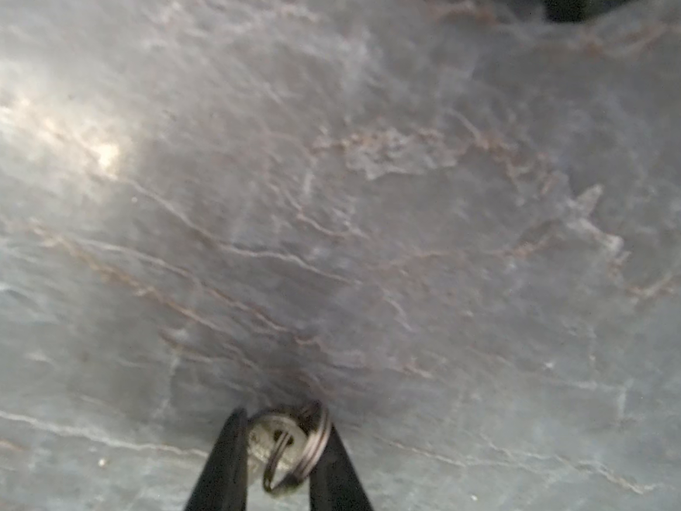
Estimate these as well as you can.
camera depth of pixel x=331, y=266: 7.9 centimetres.
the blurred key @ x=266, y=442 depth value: 10.0 centimetres.
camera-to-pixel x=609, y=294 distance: 9.9 centimetres.
